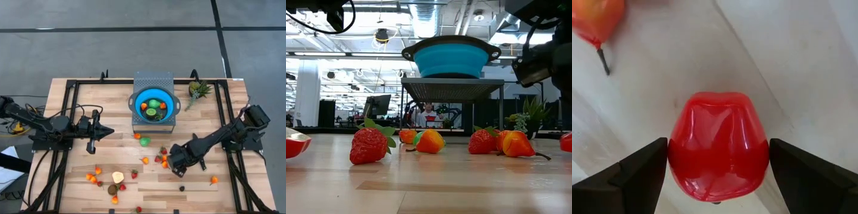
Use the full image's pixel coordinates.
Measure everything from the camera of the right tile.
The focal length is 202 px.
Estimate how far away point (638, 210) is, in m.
0.07
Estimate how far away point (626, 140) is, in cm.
12.9
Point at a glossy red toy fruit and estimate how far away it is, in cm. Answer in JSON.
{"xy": [717, 145], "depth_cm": 9.4}
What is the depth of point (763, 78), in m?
0.11
